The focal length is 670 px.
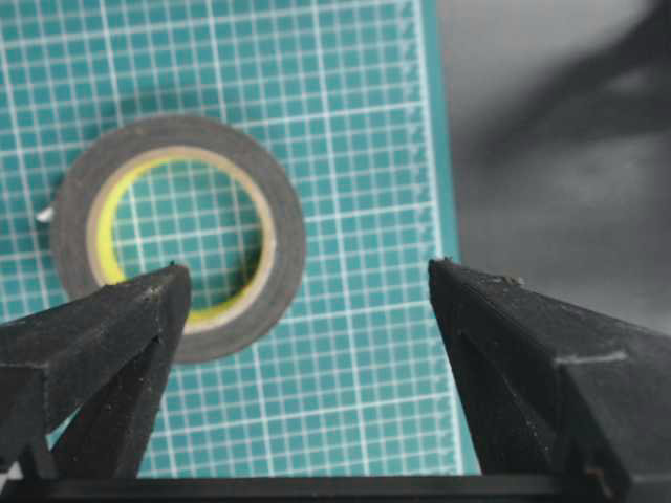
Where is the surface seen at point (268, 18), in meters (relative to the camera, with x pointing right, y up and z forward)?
(-0.026, 0.113, 0.327)

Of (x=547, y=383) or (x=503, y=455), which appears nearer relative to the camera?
(x=547, y=383)

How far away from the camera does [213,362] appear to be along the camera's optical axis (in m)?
0.344

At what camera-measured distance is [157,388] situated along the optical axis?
141mm

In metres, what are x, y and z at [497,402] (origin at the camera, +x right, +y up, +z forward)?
(0.035, -0.031, 0.132)

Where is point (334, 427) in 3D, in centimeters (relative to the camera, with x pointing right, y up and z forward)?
(0.6, -9.5, 35.2)

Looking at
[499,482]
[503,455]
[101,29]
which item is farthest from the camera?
[101,29]

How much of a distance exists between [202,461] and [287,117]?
0.602ft

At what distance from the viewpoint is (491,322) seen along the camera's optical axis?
12.2cm

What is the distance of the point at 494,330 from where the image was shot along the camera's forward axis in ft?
0.396

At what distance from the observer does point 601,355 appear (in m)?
0.096

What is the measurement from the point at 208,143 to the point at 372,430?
171 mm

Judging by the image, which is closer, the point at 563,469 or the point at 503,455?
the point at 563,469

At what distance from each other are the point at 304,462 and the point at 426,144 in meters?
0.178

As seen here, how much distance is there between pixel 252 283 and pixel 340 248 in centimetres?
5.1

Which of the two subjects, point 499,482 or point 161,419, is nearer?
point 499,482

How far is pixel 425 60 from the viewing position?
0.333 meters

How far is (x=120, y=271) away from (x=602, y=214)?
251mm

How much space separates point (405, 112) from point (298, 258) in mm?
92

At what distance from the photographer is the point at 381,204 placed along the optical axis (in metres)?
0.340

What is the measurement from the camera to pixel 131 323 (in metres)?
0.123

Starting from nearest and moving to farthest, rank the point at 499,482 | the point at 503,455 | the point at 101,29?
the point at 499,482, the point at 503,455, the point at 101,29

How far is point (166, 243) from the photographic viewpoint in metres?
0.336
